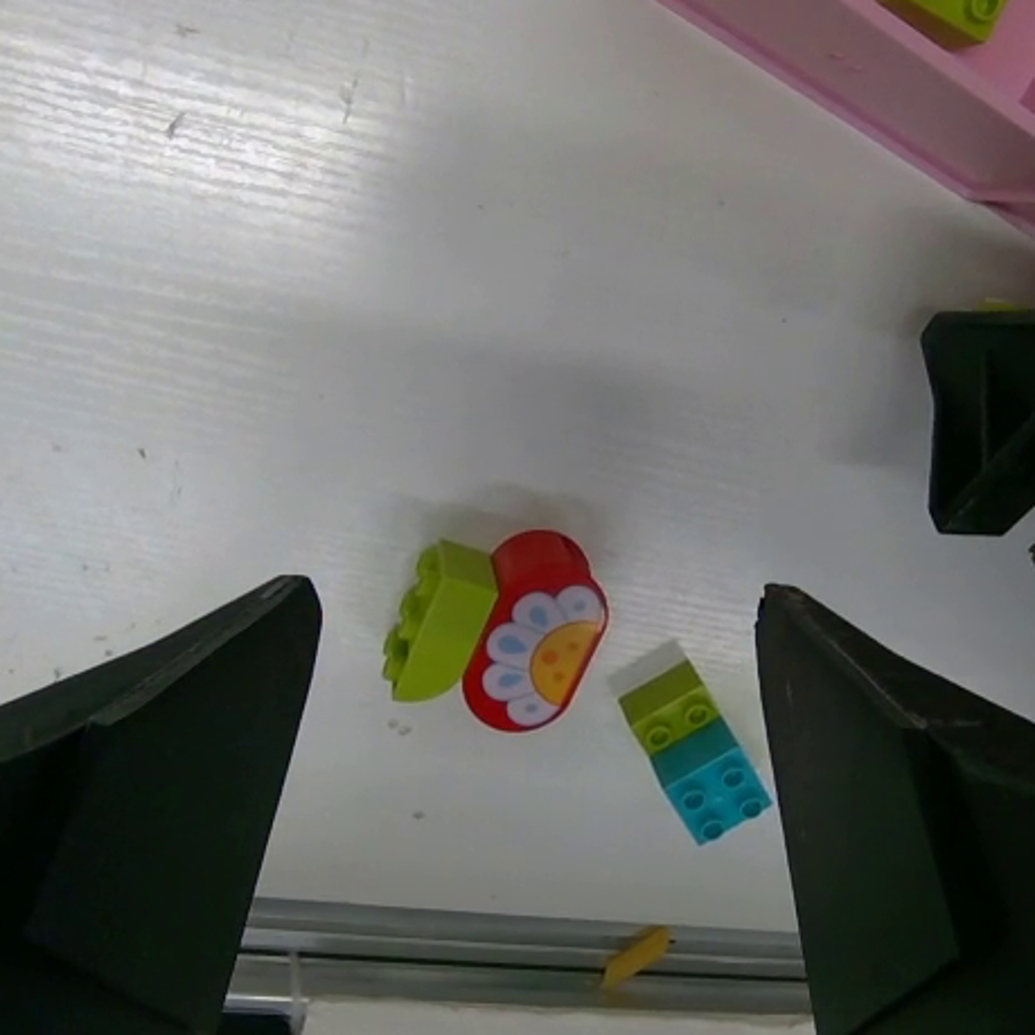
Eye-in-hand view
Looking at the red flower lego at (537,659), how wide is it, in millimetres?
37 millimetres or so.

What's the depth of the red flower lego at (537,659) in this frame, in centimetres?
Looks like 29.3 centimetres.

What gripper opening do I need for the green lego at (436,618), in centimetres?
Approximately 2.7 centimetres.

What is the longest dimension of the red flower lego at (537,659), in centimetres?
About 6.7 centimetres.

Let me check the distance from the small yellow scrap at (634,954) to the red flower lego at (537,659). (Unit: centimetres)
Somewhere around 18.1 centimetres.

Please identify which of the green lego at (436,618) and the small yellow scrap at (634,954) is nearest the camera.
The green lego is in front.

